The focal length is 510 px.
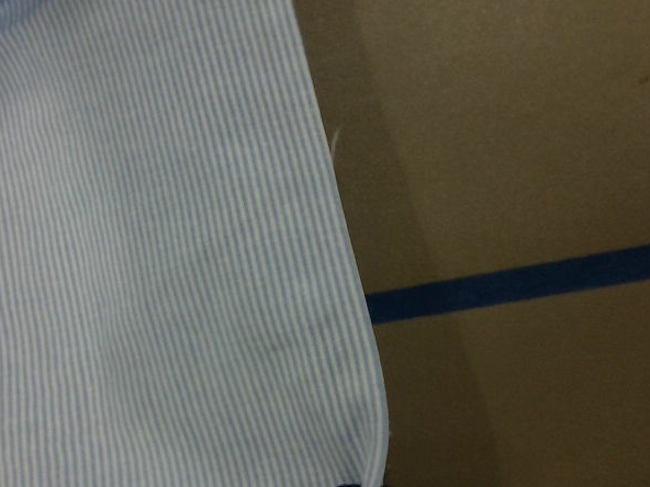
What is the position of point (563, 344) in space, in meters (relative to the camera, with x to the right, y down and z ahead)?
(0.072, 0.031, 0.153)

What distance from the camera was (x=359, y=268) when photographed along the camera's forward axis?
0.535 ft

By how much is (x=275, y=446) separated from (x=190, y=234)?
0.075 meters

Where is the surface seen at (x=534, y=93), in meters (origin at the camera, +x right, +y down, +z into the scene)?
(0.063, -0.045, 0.154)

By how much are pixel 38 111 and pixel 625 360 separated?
209mm

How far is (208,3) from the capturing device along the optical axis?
0.166m

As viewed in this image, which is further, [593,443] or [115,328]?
[115,328]

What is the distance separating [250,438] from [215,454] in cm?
1.3

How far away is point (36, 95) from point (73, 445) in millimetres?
125

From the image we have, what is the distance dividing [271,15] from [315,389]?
0.398 ft

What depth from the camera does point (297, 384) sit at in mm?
162

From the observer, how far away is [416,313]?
0.160m

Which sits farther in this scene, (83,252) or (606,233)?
(83,252)

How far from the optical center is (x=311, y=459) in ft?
0.531

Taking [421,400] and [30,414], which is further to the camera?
[30,414]

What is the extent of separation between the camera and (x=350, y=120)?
0.538 ft

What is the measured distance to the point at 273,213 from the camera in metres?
0.164

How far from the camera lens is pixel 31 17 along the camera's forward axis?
0.177 meters

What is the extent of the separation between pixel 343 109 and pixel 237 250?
0.057 metres

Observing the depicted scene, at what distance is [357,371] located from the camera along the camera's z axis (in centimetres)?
16.0

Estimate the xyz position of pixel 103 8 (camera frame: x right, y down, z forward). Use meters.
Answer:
(-0.076, -0.080, 0.172)
